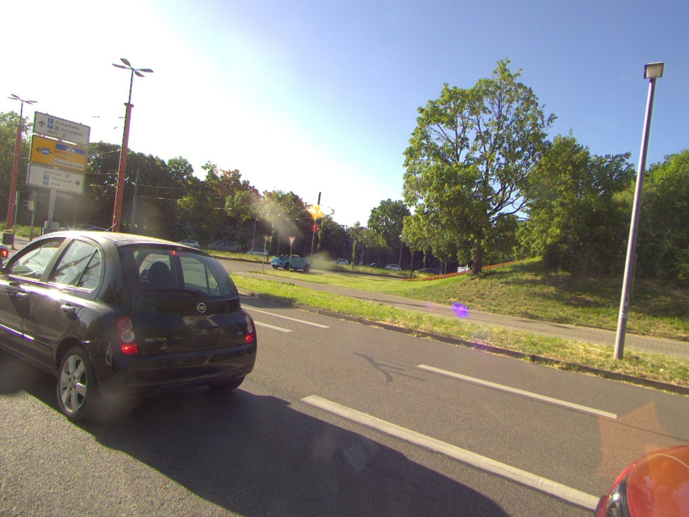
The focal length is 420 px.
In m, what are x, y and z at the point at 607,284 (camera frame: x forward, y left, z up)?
(18.03, -11.59, -1.12)

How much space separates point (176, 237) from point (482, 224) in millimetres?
60675

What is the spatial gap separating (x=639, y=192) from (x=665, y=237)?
1151cm

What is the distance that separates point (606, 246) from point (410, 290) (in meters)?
10.6

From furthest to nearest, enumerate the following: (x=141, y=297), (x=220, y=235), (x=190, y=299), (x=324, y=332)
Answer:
(x=220, y=235) > (x=324, y=332) > (x=190, y=299) > (x=141, y=297)

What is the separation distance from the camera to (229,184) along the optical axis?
76133mm

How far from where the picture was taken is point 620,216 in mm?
19201

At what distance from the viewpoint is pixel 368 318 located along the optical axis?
1172 cm

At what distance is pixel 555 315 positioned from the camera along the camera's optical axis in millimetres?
15920

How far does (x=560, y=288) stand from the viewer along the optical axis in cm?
1894

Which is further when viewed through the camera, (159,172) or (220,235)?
(220,235)

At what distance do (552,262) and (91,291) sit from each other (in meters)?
22.0

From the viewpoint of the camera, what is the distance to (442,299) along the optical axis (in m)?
20.8

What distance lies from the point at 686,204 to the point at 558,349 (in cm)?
1491

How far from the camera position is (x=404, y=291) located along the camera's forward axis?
24.7m

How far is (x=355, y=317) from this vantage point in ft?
38.7

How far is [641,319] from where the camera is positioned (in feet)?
48.7

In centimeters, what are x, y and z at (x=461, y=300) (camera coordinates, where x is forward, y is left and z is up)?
(2004, -564, -193)

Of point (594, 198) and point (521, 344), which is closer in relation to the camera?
point (521, 344)

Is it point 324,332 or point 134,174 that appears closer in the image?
point 324,332

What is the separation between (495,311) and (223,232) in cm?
6456

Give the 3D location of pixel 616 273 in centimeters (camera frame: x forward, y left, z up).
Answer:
(1875, -1247, -67)

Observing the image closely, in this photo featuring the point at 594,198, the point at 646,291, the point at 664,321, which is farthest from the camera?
the point at 594,198
